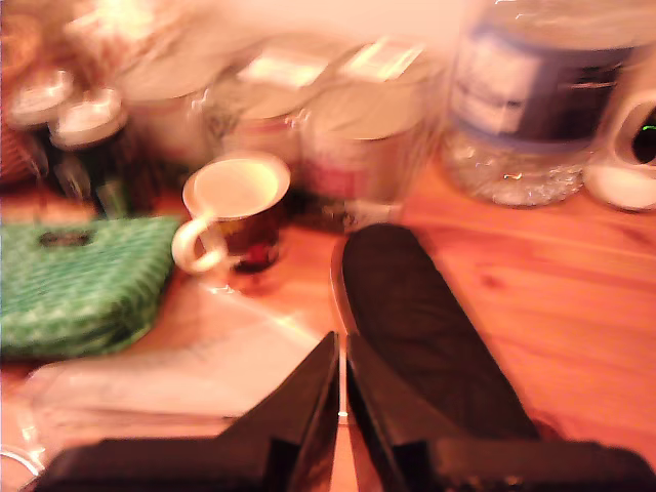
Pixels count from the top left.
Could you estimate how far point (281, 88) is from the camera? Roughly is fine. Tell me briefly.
About 45 cm.
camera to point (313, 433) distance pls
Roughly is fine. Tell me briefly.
8 cm.
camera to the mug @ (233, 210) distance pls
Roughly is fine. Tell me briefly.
Approximately 40 cm.
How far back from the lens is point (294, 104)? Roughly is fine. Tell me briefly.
43 cm from the camera.
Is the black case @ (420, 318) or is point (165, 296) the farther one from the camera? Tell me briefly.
I think point (165, 296).
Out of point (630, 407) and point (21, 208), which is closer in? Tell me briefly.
It's point (630, 407).
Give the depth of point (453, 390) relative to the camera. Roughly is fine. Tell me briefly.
That's 30 cm.
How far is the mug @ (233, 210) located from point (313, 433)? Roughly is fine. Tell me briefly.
Approximately 33 cm.
